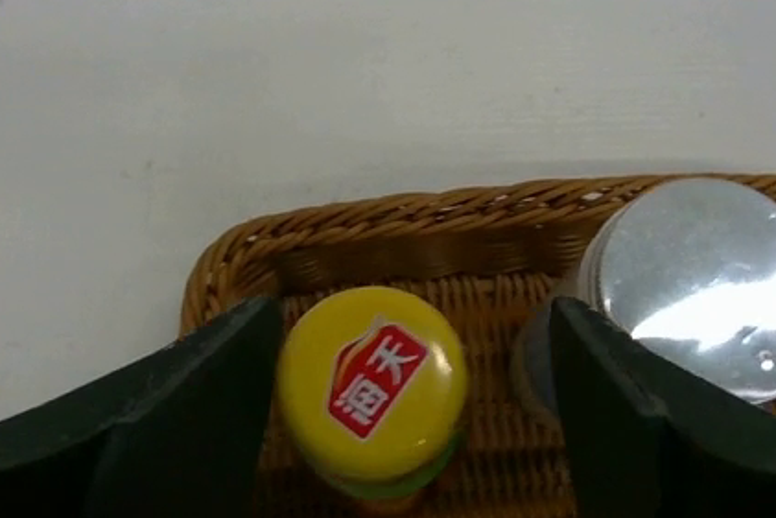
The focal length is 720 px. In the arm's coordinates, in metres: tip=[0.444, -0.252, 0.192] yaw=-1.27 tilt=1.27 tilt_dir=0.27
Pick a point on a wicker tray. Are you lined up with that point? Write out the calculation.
Wicker tray: pixel (411, 223)
Spot straight below the gripper: (411, 313)
Gap right in the image ≈ 0.006 m
Gap up in the image ≈ 0.068 m
Image right, in the arm's axes = (cos(yaw), sin(yaw)) = (cos(-1.27), sin(-1.27)) = (0.296, -0.955)
Image up, in the arm's axes = (-sin(yaw), cos(yaw)) = (0.955, 0.296)
Move = gap right × image right + gap up × image up = 0.006 × (0.296, -0.955) + 0.068 × (0.955, 0.296) = (0.067, 0.014) m
Target = tip + move = (0.444, -0.252) + (0.067, 0.014) = (0.511, -0.238) m
Distance to move = √(0.067² + 0.014²) = 0.068 m
Lined up (within 0.02 m)? 0.068 ≥ 0.02, so no
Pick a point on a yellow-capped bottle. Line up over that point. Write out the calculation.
Yellow-capped bottle: pixel (371, 388)
Spot straight below the gripper: (411, 313)
Gap right in the image ≈ -0.008 m
Gap up in the image ≈ -0.019 m
Image right, in the arm's axes = (cos(yaw), sin(yaw)) = (cos(-1.27), sin(-1.27)) = (0.296, -0.955)
Image up, in the arm's axes = (-sin(yaw), cos(yaw)) = (0.955, 0.296)
Move = gap right × image right + gap up × image up = -0.008 × (0.296, -0.955) + (-0.019) × (0.955, 0.296) = (-0.021, 0.002) m
Target = tip + move = (0.444, -0.252) + (-0.021, 0.002) = (0.423, -0.250) m
Distance to move = √((-0.021)² + 0.002²) = 0.021 m
Lined up before the move (within 0.02 m)? 0.021 ≥ 0.02, so no
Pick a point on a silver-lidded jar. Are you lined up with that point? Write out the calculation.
Silver-lidded jar: pixel (716, 281)
Spot straight below the gripper: (411, 313)
Gap right in the image ≈ 0.074 m
Gap up in the image ≈ 0.014 m
Image right, in the arm's axes = (cos(yaw), sin(yaw)) = (cos(-1.27), sin(-1.27)) = (0.296, -0.955)
Image up, in the arm's axes = (-sin(yaw), cos(yaw)) = (0.955, 0.296)
Move = gap right × image right + gap up × image up = 0.074 × (0.296, -0.955) + 0.014 × (0.955, 0.296) = (0.035, -0.067) m
Target = tip + move = (0.444, -0.252) + (0.035, -0.067) = (0.479, -0.319) m
Distance to move = √(0.035² + (-0.067)²) = 0.076 m
Lined up (within 0.02 m)? 0.076 ≥ 0.02, so no
